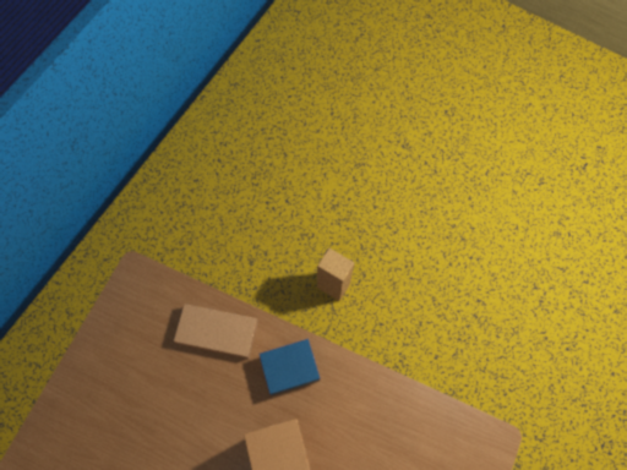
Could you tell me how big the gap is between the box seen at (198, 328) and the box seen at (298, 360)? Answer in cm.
1.6
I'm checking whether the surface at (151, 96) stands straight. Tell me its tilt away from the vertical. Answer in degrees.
0
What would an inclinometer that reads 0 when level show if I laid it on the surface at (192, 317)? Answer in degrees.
0
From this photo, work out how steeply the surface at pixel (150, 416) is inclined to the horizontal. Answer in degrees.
0
